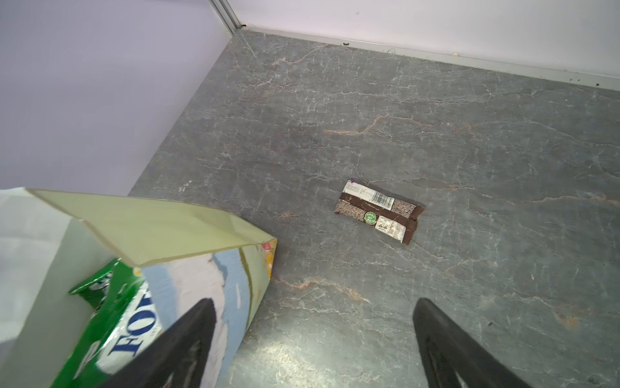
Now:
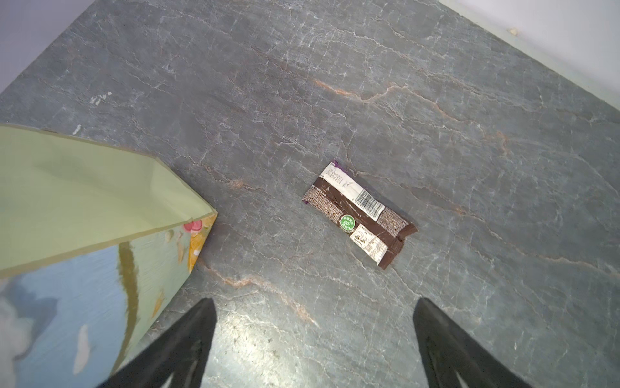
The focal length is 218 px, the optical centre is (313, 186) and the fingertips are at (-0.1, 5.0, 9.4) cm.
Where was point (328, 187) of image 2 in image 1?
[350, 197]
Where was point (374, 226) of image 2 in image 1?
[390, 214]
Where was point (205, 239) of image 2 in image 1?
[273, 257]
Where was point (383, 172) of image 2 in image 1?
[387, 176]
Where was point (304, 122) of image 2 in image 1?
[323, 159]
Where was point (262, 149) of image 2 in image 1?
[298, 187]
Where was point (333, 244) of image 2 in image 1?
[365, 237]
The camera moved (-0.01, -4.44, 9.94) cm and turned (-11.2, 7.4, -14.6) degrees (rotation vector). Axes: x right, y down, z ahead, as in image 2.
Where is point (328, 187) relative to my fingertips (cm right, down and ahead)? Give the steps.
In image 1: (350, 197)
Lens distortion: small
Without the rotation = (350, 197) rotated by (11.2, -7.4, 14.6) degrees = (323, 160)
Parallax in y = 160 - 187 = -27 px
Pixels from centre = 160 - 186 = -26 px
Depth = (focal length * move down - pixels from centre * move ahead) / parallax = (218 * (-4.44) - (-26) * 9.94) / (-27) = (-967.92 - (-258.44)) / (-27) = -709.48 / (-27) = 26.3 cm
Right of the camera = (x - centre x) * depth / focal length = (328 - 313) * 26.3 / 218 = 1.8 cm
Down from the camera = (y - centre y) * depth / focal length = (187 - 186) * 26.3 / 218 = 0.1 cm
From the fingertips = (right, down, depth) - fingertips = (1.8, 0.1, 26.3) - (-0.1, 5.0, 9.4) = (1.9, -4.9, 16.9) cm
Between the fingers? no
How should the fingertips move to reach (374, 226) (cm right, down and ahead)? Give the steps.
In image 1: (390, 214)
Lens distortion: small
Without the rotation = (390, 214) rotated by (11.2, -7.4, 14.6) degrees = (355, 186)
Parallax in y = 186 - 226 = -40 px
Pixels from centre = 186 - 186 = 0 px
Depth = (focal length * move down - pixels from centre * move ahead) / parallax = (218 * (-4.44) - 0 * 9.94) / (-40) = (-967.92 - 0) / (-40) = -967.92 / (-40) = 24.2 cm
Right of the camera ~ 6.8 cm
Down from the camera ~ 4.2 cm
From the fingertips = (right, down, depth) - fingertips = (6.8, 4.2, 24.2) - (-0.1, 5.0, 9.4) = (6.9, -0.8, 14.8) cm
Between the fingers? no
